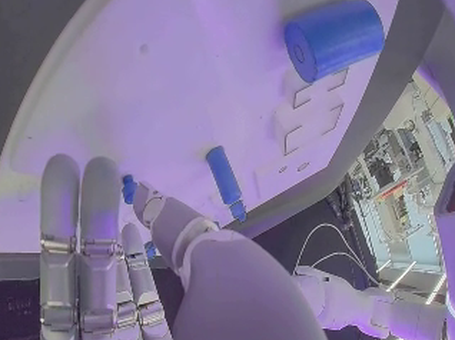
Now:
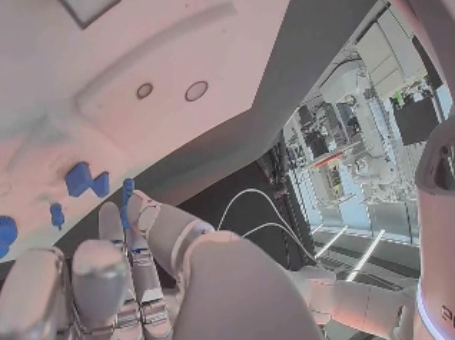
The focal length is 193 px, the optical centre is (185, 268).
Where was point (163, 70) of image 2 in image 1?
[292, 159]
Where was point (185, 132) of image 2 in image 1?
[288, 184]
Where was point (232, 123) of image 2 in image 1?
[314, 176]
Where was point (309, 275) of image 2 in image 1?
[370, 293]
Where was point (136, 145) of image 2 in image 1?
[264, 192]
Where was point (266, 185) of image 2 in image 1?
[336, 219]
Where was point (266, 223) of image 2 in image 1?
[334, 252]
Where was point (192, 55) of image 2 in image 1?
[305, 151]
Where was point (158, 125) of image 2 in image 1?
[278, 181]
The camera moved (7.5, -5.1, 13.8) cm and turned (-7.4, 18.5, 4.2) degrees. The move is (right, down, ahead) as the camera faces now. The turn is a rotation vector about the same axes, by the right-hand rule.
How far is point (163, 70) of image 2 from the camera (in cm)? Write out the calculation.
Same point in image 1: (292, 159)
Lens distortion: too large to triangulate
Estimated depth ≈ 10.6 cm
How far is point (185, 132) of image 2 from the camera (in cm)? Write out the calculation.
Same point in image 1: (288, 184)
Lens distortion: too large to triangulate
Estimated depth ≈ 21.1 cm
